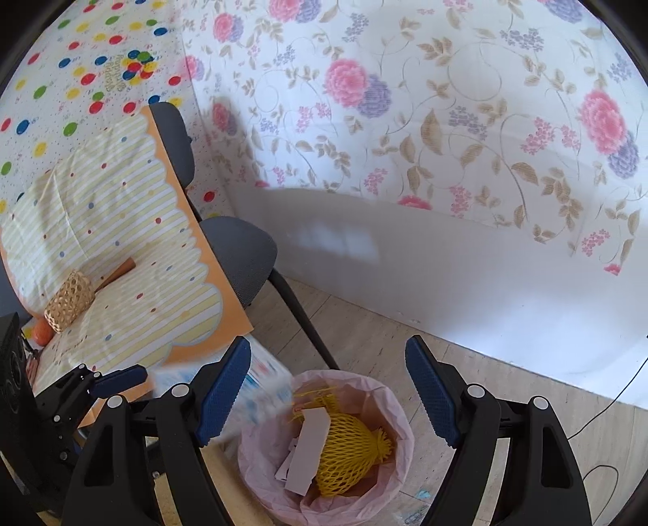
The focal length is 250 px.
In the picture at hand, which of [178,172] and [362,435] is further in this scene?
[178,172]

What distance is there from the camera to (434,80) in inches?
11.72

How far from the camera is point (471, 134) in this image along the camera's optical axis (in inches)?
12.84

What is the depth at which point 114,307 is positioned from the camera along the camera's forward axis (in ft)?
1.09

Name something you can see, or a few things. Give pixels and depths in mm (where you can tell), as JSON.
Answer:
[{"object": "striped yellow cloth", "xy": [121, 242], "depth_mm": 443}, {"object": "grey chair", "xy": [239, 251], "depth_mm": 364}, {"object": "orange", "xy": [42, 331]}, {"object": "woven basket", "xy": [68, 299]}, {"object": "yellow foam net", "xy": [344, 452]}, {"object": "carton", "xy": [263, 388]}]

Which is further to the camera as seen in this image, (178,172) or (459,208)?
(178,172)

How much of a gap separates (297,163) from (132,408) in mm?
655

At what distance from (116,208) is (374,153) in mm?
602

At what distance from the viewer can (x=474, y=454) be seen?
0.143 ft

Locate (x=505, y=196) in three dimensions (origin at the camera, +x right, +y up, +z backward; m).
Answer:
(0.325, 0.144, -0.352)

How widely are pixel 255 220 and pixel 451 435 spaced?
0.95 metres

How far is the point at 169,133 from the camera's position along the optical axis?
0.43 m

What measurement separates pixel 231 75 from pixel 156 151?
333mm

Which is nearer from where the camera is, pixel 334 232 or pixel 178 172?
pixel 178 172

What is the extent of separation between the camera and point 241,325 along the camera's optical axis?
302 mm

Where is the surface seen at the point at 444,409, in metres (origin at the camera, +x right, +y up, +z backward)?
(0.040, -0.045, -0.069)

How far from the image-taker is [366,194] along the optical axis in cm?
55.3

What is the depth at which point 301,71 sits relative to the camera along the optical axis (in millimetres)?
420
